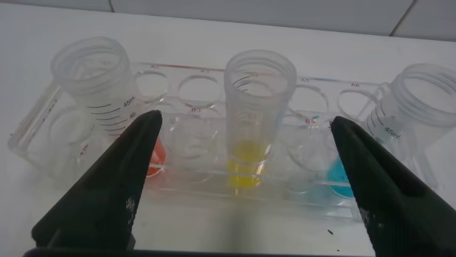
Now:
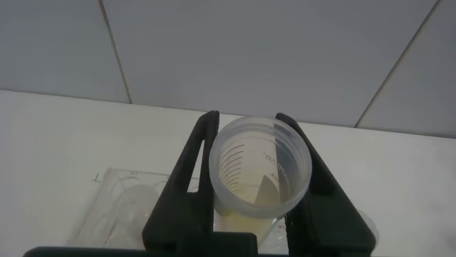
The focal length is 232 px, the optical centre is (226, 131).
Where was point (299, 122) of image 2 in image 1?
[319, 31]
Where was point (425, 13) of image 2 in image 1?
out of view
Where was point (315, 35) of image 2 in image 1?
out of view
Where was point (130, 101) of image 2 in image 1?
[112, 10]
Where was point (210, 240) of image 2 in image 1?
on the gripper
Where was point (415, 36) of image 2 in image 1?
out of view
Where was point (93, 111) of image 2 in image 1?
[66, 21]
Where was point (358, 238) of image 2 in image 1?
on the gripper
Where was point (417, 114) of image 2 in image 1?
out of view
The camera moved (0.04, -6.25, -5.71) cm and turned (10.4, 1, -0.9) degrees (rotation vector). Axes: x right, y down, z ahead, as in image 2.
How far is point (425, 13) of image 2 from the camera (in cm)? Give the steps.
In image 1: out of view, so can't triangulate
Estimated depth: about 26.7 cm
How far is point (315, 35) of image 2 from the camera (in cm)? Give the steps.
In image 1: out of view, so can't triangulate
Estimated depth: about 29.8 cm
